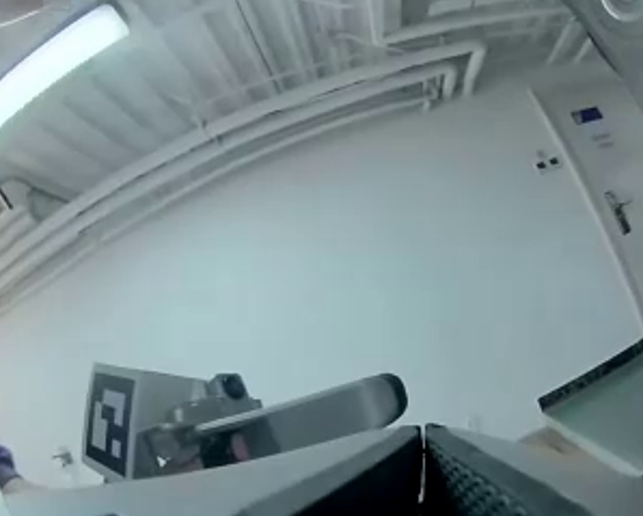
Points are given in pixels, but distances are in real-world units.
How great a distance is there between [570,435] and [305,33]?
2.72 meters

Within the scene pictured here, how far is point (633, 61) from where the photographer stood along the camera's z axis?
423 millimetres

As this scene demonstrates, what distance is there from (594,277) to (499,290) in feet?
2.27

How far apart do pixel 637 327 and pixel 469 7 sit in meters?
2.33

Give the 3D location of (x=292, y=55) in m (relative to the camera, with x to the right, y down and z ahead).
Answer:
(-0.238, -1.248, 1.902)

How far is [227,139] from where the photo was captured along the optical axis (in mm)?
2042

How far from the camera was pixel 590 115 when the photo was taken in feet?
5.86

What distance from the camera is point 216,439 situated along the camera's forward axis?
15.5 cm

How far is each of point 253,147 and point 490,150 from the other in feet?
5.29

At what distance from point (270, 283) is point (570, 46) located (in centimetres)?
286.6

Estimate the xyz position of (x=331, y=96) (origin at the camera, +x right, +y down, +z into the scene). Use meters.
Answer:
(0.022, -1.012, 1.960)

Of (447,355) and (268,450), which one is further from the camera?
(447,355)

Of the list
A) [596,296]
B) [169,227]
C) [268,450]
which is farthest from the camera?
[169,227]

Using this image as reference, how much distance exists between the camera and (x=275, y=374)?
2040 millimetres

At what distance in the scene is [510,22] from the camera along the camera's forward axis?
1683 mm

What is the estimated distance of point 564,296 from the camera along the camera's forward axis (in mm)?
1650

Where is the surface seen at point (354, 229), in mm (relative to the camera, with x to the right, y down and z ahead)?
(205, -178, 2063)

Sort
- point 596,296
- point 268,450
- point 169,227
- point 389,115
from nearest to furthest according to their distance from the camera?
point 268,450 < point 596,296 < point 389,115 < point 169,227

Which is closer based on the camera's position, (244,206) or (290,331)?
(290,331)

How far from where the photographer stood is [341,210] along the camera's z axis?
2108 mm

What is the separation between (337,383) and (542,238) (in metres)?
1.60

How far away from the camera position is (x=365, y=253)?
6.619 feet

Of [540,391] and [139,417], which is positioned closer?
[139,417]
